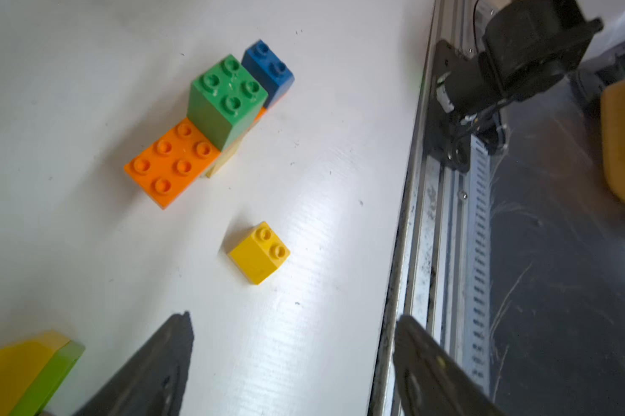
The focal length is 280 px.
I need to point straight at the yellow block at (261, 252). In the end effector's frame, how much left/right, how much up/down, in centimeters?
2.3 cm to the left, 5.6 cm down
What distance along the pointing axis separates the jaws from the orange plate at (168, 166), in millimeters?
90 mm
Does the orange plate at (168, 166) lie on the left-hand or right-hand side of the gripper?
left
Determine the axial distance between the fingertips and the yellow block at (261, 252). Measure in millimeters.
97 mm
